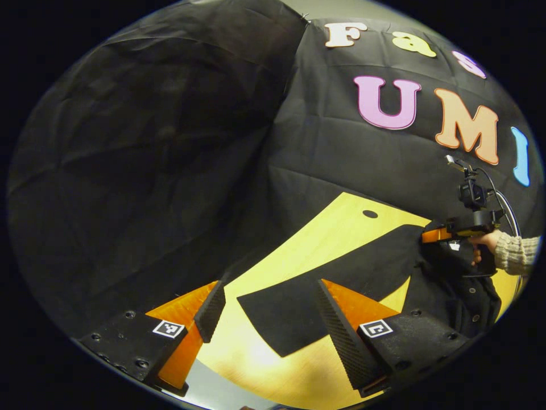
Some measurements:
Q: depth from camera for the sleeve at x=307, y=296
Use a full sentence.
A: The sleeve at x=307, y=296 lies at roughly 0.232 m from the camera.
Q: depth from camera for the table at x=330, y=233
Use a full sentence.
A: The table at x=330, y=233 lies at roughly 0.395 m from the camera.
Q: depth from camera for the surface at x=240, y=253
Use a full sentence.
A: The surface at x=240, y=253 lies at roughly 0.804 m from the camera.
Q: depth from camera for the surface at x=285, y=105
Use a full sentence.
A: The surface at x=285, y=105 lies at roughly 0.803 m from the camera.
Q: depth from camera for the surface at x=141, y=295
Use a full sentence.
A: The surface at x=141, y=295 lies at roughly 0.352 m from the camera.
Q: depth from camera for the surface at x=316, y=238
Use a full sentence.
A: The surface at x=316, y=238 lies at roughly 0.374 m from the camera.
